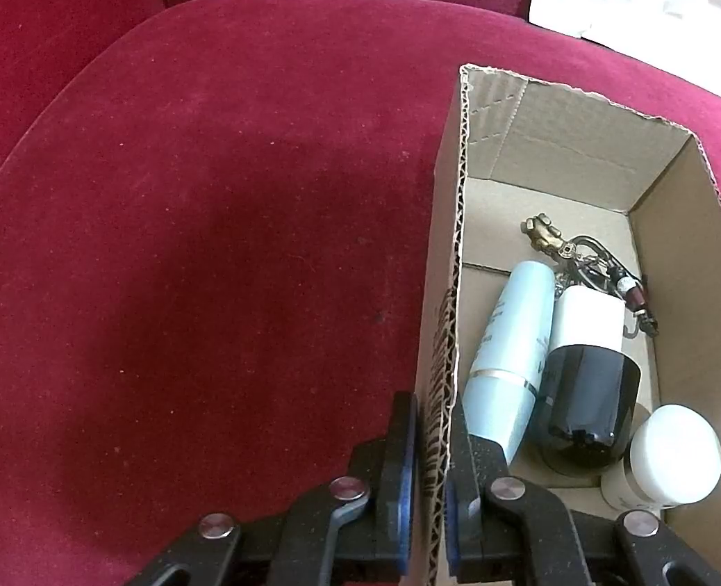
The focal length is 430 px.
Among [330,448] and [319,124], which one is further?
[319,124]

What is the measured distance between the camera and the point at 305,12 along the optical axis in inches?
12.46

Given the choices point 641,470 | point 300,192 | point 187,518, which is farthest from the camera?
point 300,192

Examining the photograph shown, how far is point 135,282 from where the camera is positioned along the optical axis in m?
0.185

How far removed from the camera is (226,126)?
0.236 m

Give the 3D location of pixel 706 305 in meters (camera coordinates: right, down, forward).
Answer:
(0.141, 0.005, 0.135)

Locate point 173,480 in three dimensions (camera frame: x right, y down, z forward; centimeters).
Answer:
(-7.4, 7.1, 14.4)

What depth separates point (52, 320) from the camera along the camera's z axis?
17.5 cm

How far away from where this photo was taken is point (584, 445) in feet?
0.400

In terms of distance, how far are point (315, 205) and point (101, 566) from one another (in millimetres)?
192

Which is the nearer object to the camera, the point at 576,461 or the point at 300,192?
the point at 576,461

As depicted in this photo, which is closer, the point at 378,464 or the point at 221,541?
the point at 221,541

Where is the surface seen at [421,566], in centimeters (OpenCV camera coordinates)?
(1.2, 6.1, 8.2)

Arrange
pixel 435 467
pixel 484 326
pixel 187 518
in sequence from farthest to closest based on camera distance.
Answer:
pixel 484 326, pixel 187 518, pixel 435 467

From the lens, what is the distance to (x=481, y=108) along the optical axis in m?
0.173

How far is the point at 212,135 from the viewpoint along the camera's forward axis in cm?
23.3

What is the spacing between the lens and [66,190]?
21.6 centimetres

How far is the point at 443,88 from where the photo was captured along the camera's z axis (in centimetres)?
25.6

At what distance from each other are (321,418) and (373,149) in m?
0.143

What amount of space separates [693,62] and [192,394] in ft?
1.680

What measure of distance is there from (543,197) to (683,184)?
0.075 meters

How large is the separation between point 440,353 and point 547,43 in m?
0.331

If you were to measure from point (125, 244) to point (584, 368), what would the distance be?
213 millimetres
